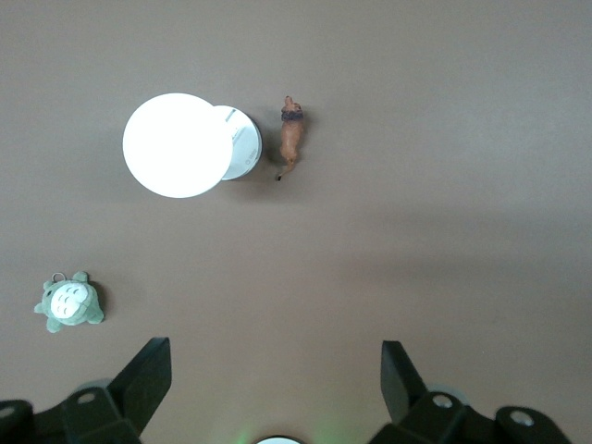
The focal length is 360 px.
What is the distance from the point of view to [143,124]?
379mm

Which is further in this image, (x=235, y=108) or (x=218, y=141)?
(x=235, y=108)

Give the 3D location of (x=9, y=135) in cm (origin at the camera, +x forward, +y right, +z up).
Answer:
(61.4, -50.0, 15.6)

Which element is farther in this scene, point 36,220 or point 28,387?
point 28,387

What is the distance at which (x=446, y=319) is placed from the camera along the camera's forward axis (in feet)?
2.12

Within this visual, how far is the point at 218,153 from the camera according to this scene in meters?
0.40

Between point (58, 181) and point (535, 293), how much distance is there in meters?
0.87

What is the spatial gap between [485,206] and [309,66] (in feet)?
1.24

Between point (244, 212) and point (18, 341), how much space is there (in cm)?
50.8

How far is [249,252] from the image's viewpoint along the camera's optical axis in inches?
25.08

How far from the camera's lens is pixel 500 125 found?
0.59m

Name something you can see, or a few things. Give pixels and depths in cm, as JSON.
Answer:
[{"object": "lion", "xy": [291, 135], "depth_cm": 54.3}]

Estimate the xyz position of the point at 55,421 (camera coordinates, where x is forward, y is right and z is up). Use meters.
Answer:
(0.101, -0.069, -0.055)

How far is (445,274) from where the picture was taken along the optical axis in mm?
633

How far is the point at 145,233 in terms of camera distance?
63.8 cm

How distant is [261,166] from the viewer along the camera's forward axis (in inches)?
24.07

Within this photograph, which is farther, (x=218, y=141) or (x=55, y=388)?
(x=55, y=388)

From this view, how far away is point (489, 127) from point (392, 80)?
179 millimetres
